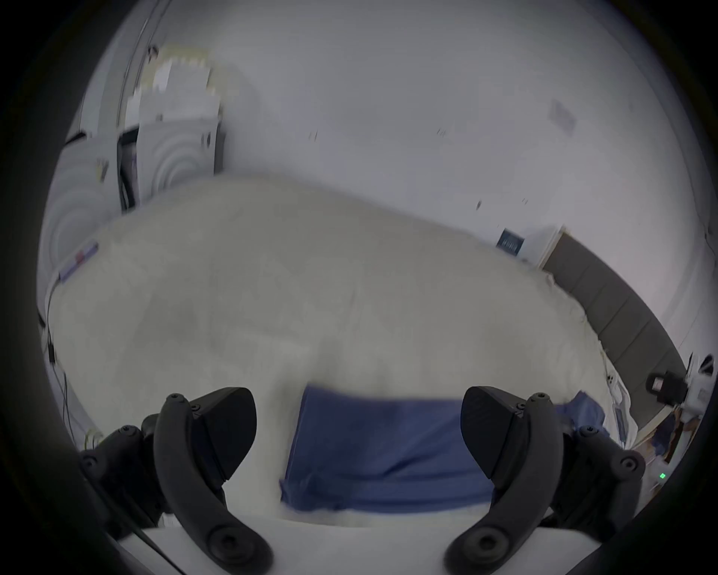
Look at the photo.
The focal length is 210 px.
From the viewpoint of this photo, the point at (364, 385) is 26.7 cm away.
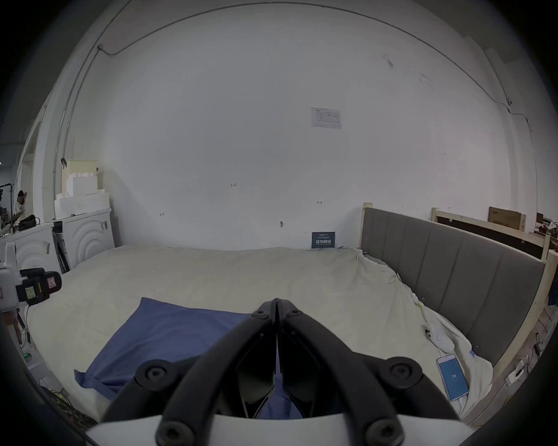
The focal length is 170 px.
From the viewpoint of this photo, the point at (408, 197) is 120.7 cm away.
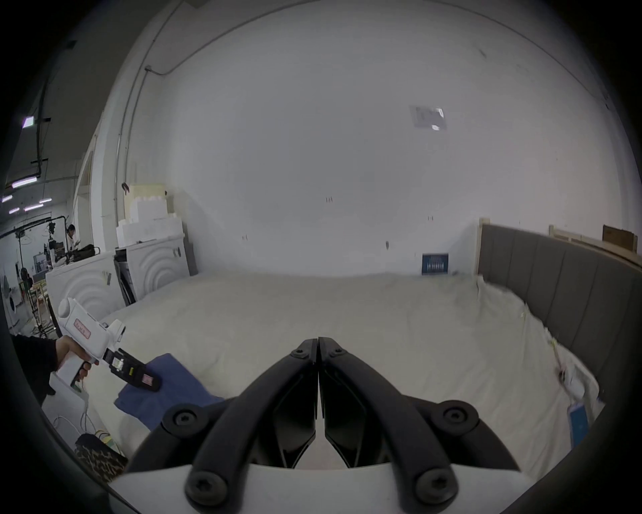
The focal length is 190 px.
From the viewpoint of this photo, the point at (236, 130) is 114.6 cm away.
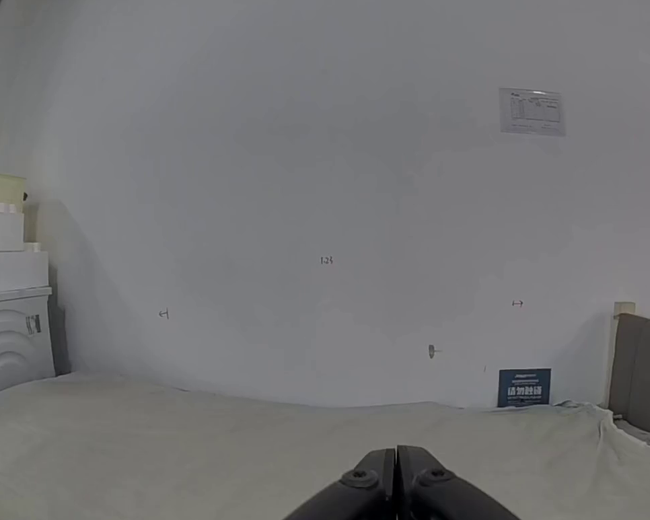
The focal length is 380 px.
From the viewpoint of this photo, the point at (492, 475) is 65.0 cm away.
